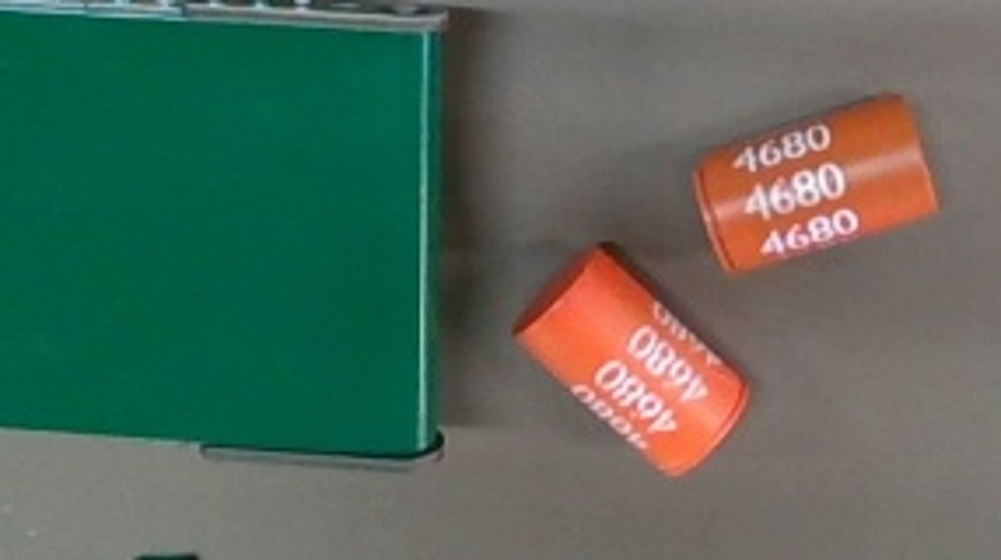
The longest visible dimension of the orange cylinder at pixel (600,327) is 3.3 in.
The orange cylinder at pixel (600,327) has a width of 1.7 in.
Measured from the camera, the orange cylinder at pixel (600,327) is 18.9 in away.
